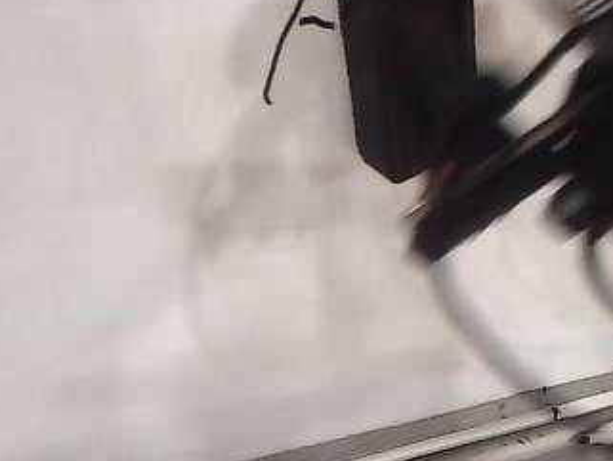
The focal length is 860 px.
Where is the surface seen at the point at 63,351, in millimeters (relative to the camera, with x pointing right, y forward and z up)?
(-100, 376, -50)

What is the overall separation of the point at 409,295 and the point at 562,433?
20.3 cm

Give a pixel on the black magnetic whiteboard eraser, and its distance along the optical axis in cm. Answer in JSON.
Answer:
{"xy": [405, 10], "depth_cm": 32.8}

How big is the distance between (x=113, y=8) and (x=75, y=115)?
0.042 meters

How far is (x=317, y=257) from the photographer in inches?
16.41

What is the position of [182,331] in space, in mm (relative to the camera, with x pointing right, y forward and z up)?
(-56, 402, -46)

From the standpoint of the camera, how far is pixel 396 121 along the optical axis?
0.356 m

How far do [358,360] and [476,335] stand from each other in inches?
3.37

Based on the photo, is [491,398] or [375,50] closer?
[375,50]

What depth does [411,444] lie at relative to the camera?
1.728 ft

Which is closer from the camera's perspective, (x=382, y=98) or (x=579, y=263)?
(x=382, y=98)

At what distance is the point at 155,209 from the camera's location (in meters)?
0.361

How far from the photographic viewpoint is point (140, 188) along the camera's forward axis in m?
0.352

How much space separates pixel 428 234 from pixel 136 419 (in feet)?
0.648

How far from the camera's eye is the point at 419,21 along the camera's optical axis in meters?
0.333

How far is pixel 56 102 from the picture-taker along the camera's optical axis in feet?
1.045

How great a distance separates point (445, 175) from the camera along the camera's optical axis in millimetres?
295

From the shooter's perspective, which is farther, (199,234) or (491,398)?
(491,398)
